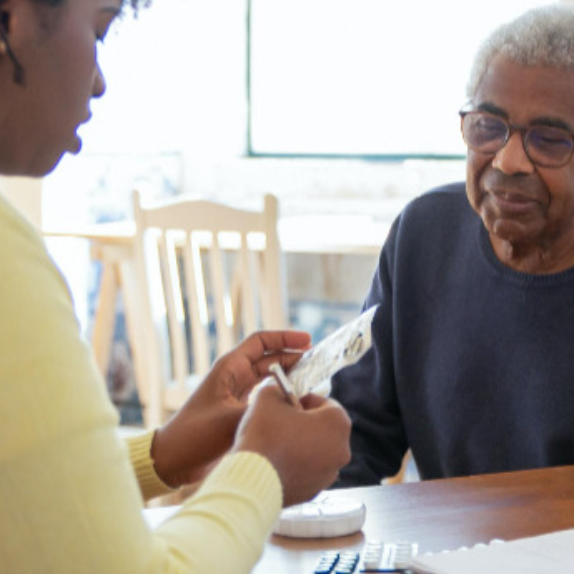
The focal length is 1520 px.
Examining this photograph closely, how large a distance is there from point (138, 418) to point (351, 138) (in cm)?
124

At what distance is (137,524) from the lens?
0.91 meters

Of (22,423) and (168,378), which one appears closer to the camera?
(22,423)

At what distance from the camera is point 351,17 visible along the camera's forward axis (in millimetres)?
5404

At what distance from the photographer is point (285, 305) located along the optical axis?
13.0 feet

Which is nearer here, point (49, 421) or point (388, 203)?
point (49, 421)

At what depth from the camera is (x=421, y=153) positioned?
5.29m

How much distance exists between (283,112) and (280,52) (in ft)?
0.73

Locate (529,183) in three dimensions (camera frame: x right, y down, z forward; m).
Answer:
(0.30, -0.13, 1.86)

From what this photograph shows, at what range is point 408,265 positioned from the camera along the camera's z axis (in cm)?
201

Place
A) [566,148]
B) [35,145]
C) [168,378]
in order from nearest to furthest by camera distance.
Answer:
[35,145] < [566,148] < [168,378]

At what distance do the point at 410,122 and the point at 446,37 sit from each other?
0.32 m

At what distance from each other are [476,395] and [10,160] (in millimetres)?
982

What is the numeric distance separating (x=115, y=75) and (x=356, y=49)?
866 millimetres

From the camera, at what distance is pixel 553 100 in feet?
6.15

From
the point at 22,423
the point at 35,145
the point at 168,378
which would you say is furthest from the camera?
the point at 168,378

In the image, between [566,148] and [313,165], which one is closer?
[566,148]

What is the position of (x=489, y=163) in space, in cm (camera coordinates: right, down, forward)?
(25, -15, 190)

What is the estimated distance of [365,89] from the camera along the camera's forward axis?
17.7ft

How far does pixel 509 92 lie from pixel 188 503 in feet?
3.24

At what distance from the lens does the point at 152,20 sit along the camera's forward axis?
5521 millimetres

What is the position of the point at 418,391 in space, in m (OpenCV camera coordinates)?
(0.17, 0.13, 1.96)

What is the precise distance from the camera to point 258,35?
220 inches
